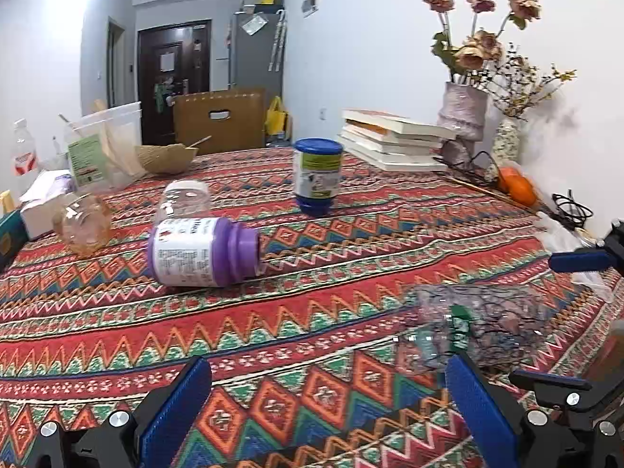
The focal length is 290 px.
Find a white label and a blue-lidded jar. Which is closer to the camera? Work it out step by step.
White label: pixel (181, 241), depth ≈ 21.9 cm
Blue-lidded jar: pixel (315, 155), depth ≈ 32.7 cm
Depths: 21.9 < 32.7
Closer to the camera: white label
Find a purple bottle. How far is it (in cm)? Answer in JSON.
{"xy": [212, 250], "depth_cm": 22.2}
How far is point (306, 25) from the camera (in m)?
1.75
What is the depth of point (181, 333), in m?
0.21
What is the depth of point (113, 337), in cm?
19.6
